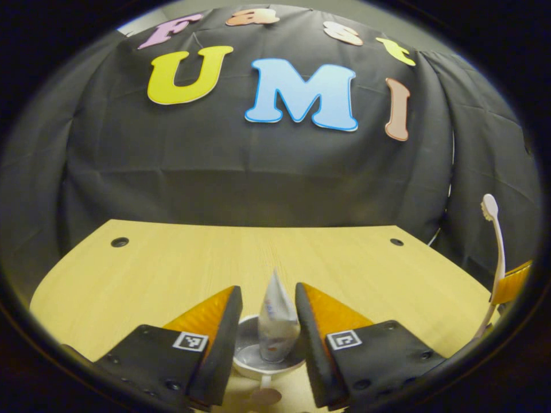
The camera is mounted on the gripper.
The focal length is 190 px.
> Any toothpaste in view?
Yes.
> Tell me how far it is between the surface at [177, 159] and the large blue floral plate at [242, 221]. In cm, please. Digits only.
Not in frame.
